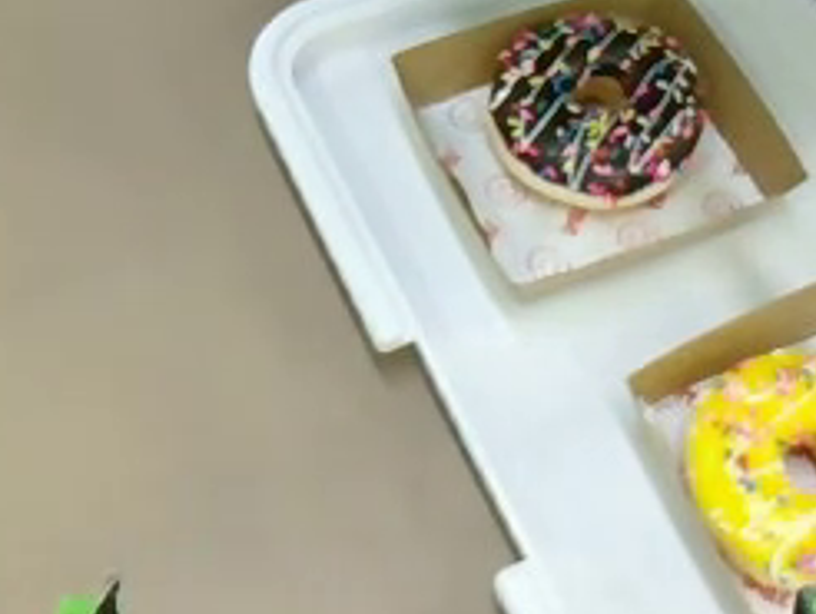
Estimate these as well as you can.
**Question:** Not the length, the width: how wide is the chocolate donut near (x=598, y=114)?
**Answer:** 0.089 metres

**Question:** Find the depth of the chocolate donut near (x=598, y=114).
**Answer:** 0.505 metres

**Question:** What distance is the yellow donut near (x=787, y=403) from the camera at?
**Answer:** 0.435 metres

